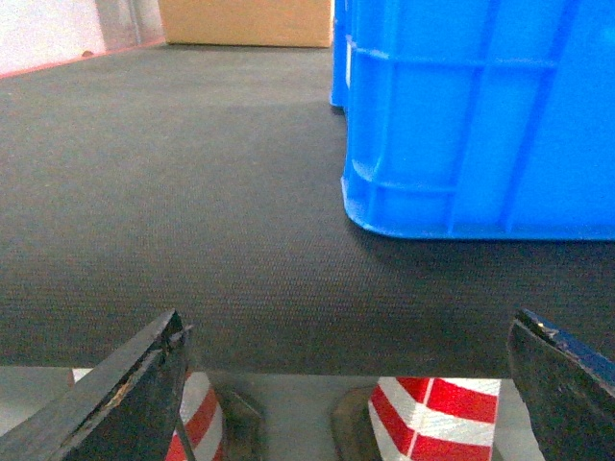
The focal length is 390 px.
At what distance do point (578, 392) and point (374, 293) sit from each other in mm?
120

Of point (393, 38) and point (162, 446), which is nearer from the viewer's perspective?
point (162, 446)

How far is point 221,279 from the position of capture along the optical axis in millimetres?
201

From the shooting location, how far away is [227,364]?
0.191 metres

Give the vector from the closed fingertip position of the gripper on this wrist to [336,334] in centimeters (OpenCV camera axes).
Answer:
(0.1, 2.2, 8.5)

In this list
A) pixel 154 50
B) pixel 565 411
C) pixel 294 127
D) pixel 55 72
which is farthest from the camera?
pixel 154 50

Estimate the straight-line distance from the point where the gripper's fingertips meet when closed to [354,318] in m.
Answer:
0.087

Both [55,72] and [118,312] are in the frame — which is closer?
[118,312]

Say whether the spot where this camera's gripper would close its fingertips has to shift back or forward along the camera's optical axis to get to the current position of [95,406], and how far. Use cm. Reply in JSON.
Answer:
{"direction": "back", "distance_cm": 3.6}

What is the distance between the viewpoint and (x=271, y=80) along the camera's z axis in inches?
25.45

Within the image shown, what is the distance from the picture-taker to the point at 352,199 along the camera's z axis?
0.214 m

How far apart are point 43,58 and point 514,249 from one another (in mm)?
937

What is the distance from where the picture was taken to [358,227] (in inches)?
9.02

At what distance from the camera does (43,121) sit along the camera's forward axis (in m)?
0.433

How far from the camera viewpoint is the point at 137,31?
1.116 metres

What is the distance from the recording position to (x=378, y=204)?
0.649ft

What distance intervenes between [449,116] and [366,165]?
0.144 ft

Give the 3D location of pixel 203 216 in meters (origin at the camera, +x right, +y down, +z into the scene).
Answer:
(-0.070, -0.015, 0.243)

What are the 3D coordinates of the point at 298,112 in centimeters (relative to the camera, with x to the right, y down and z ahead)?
(-2.1, -15.1, 45.9)

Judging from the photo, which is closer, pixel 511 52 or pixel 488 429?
pixel 511 52

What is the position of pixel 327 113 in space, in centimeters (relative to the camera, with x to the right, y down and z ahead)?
(1.3, -14.8, 45.4)

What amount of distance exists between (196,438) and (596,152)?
2.289 feet

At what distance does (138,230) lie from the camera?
232 mm

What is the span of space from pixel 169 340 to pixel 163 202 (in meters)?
0.188

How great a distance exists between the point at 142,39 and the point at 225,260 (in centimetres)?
120.6

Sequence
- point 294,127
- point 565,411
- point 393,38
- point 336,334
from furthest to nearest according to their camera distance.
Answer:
point 294,127, point 336,334, point 393,38, point 565,411

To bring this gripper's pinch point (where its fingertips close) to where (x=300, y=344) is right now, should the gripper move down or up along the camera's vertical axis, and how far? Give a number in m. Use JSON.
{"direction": "down", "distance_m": 0.028}
